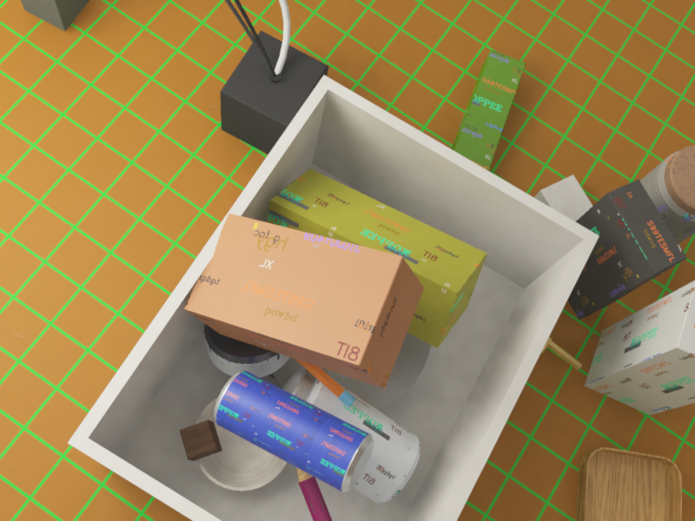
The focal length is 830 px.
Pixel (484,240) and the box seen at (308,298) differ in depth, and the closer of them is the box seen at (308,298).
The scene depth at the hex key seen at (561,353) is 0.906 m.
The range from the camera to the can seen at (294,430) is 0.691 m.
The scene depth at pixel (265,175) is 0.749 m.
The scene depth at pixel (612,347) is 0.873 m.
In this photo, of pixel (43,59) and pixel (692,385), the more distant one is pixel (43,59).
From the camera's viewpoint, the farther of pixel (280,427) and pixel (188,360) is pixel (188,360).
